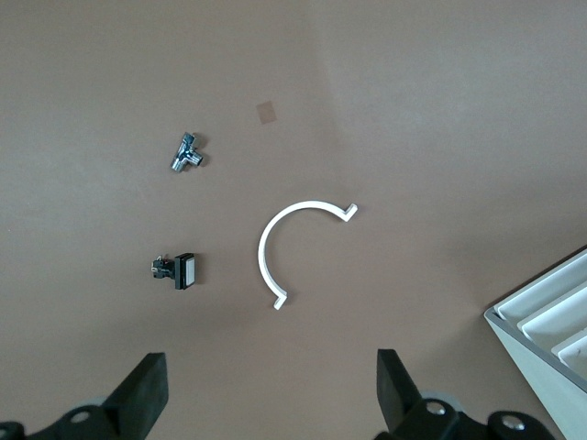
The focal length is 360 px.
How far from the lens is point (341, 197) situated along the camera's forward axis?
54.1cm

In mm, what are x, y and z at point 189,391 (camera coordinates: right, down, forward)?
(-177, 278, 585)

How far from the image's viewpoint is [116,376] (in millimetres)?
582

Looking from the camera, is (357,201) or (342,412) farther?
(342,412)

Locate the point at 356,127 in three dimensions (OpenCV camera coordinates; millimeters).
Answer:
(89, -143, 527)

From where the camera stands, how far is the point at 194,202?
0.54m

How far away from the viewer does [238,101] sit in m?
0.52

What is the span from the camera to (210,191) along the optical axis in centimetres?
54.1

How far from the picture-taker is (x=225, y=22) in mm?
510

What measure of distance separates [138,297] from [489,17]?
26.53 inches

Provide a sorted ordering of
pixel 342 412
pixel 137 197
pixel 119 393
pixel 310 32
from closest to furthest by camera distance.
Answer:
pixel 119 393
pixel 310 32
pixel 137 197
pixel 342 412

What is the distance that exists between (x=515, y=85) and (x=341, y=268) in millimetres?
373

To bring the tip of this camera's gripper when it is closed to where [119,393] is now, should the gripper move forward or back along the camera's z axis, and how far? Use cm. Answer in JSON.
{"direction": "back", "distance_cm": 4.7}

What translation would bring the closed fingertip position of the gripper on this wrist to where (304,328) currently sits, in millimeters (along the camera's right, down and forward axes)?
(24, 105, 405)

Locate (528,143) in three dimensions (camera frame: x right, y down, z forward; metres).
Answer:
(0.348, -0.121, 0.528)

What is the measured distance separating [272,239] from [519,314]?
0.40 meters

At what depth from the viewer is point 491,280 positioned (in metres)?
0.56

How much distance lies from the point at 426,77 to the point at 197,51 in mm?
336

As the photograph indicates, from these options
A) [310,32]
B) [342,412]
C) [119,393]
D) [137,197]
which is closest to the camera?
[119,393]

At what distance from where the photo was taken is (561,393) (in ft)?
1.43

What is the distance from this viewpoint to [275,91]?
522 mm

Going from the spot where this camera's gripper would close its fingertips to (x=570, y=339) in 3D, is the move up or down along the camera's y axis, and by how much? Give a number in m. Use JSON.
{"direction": "down", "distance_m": 0.074}

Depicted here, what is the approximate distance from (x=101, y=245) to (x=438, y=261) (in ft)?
1.74

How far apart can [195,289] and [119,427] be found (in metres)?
0.46

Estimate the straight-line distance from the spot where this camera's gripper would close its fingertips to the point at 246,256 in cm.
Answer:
39.6

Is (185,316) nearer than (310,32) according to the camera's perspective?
No
